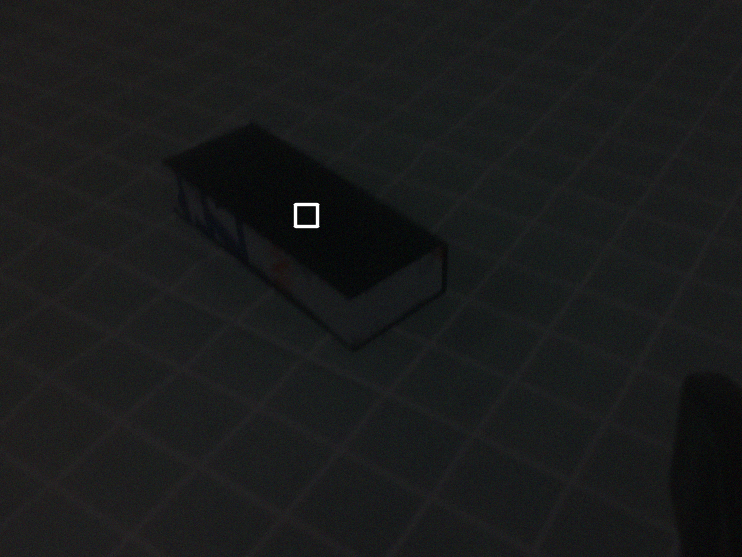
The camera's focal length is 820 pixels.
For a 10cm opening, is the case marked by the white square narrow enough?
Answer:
Yes
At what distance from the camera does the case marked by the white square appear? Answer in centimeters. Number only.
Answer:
45.0
